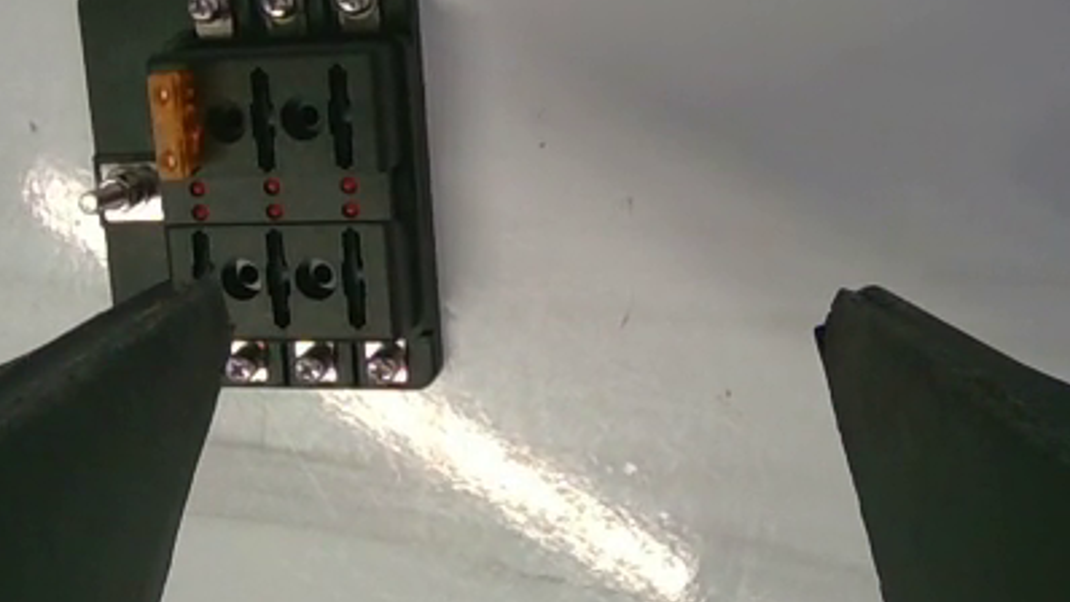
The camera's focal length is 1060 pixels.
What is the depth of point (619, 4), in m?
0.201
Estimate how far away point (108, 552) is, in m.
0.110
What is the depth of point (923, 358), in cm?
11.5
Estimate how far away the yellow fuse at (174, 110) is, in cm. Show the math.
Real size ≈ 1.9 cm
Edges: (170, 70), (182, 177)
Size in the image = √((182 − 170)² + (177 − 70)²) = 108 px
Depth = focal length × real size ÷ size in the image = 1060 × 1.9 ÷ 108 = 18.6 cm
